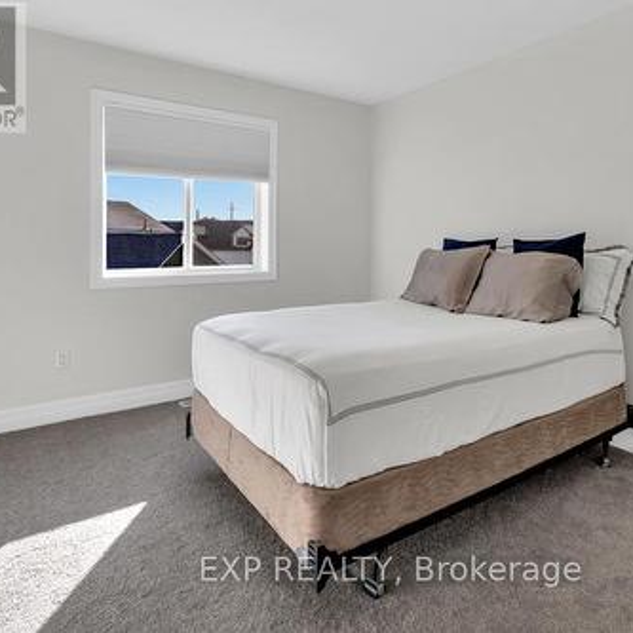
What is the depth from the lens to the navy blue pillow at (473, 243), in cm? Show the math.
Opposite edges: (442, 244), (496, 244)
Physical size across the view ≈ 37.5 cm
Size in the image = 496 - 442 = 54 px
Focal length ≈ 500 px
Distance = focal length · physical size / size in the image = 500 · 37.5 / 54 = 347.2 cm
